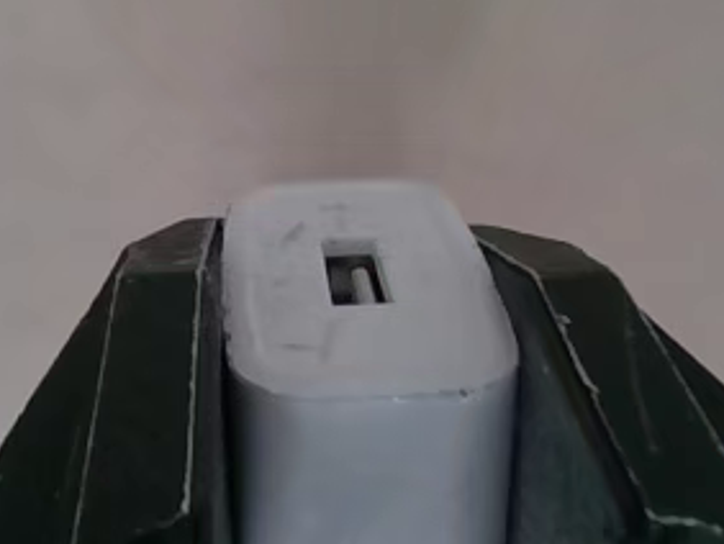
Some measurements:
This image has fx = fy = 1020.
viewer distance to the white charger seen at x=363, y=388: 0.08 m
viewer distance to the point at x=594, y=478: 0.07 m
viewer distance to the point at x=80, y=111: 0.13 m
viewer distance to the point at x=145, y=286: 0.08 m
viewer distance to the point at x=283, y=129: 0.13 m
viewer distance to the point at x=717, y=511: 0.07 m
